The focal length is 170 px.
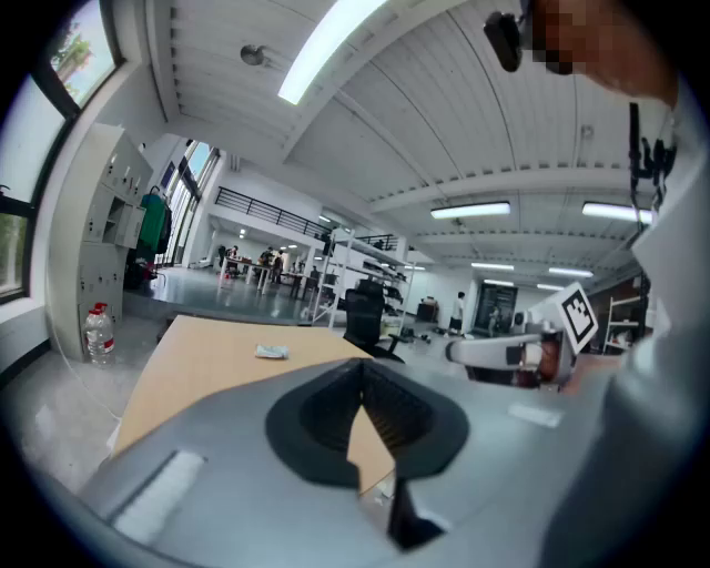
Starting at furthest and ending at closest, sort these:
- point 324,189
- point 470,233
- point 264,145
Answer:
point 470,233 → point 324,189 → point 264,145

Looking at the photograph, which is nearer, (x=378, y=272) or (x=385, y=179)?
(x=385, y=179)

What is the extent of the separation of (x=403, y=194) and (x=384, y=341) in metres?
2.921

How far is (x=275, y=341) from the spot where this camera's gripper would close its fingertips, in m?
0.851

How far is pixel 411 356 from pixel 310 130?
12.609 feet

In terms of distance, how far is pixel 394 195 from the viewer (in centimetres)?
271.7

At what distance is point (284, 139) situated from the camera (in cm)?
180.1

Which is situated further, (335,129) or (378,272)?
(378,272)

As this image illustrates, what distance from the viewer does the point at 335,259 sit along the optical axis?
112.93 inches

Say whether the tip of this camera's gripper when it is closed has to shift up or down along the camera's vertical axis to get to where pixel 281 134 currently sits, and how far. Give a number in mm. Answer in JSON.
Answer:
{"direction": "up", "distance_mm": 1964}

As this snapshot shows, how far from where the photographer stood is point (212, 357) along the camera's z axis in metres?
0.472

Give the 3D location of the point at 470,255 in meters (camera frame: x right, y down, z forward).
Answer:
(3.580, -0.676, 4.581)

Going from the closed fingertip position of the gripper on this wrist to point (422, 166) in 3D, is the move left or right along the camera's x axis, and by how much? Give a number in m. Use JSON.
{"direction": "right", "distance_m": 0.855}

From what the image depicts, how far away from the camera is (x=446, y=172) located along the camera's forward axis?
182.8cm

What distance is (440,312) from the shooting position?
5280 mm

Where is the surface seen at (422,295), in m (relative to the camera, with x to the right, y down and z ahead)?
(2.372, 0.657, 5.726)

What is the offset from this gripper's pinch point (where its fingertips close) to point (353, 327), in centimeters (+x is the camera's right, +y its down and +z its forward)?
(-3.4, 43.3, 145.2)

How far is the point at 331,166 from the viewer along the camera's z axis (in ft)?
7.629

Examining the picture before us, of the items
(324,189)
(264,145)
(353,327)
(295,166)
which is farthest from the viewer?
(324,189)

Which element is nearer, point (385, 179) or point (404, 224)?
point (385, 179)

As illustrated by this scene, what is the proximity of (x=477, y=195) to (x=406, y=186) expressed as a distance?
3.673ft

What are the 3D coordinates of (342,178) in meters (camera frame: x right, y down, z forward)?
(-0.234, -1.691, 2.584)

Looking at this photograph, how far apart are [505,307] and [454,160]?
5444 mm

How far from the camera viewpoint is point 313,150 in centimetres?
199.2

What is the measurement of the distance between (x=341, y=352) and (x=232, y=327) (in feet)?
2.016

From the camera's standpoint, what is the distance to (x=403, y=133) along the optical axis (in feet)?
4.741

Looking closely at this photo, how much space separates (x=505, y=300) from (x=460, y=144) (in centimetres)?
553.5
